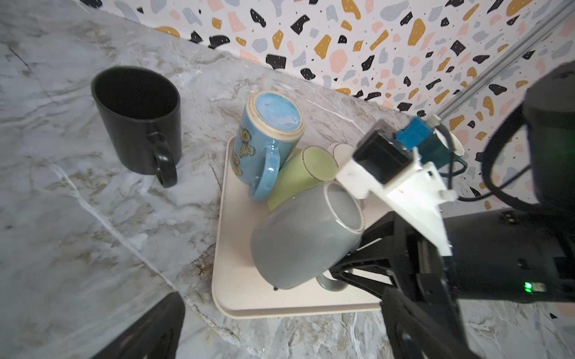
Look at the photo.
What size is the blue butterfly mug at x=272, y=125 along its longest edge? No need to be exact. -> I'd guess 13cm.
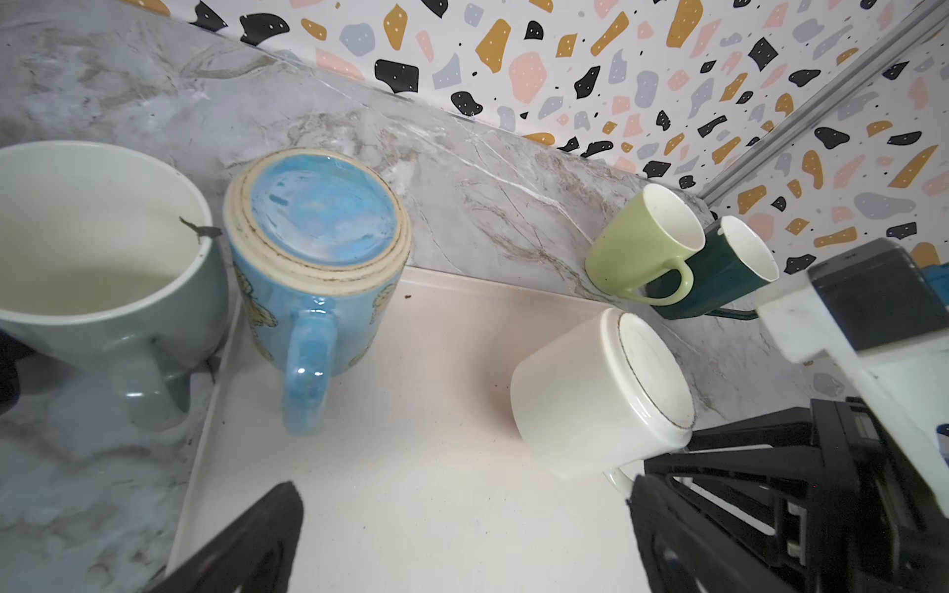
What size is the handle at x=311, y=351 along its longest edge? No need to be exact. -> I'd guess 6cm.
